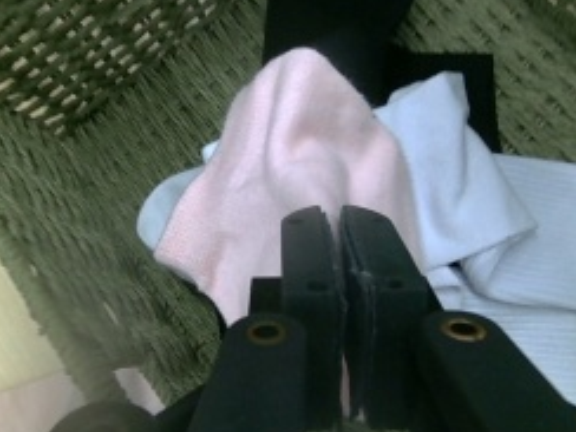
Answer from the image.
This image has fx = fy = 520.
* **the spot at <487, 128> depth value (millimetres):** 252
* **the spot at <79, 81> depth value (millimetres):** 263
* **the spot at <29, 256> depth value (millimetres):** 171
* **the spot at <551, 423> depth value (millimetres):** 55
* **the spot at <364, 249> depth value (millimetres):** 93
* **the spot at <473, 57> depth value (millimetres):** 257
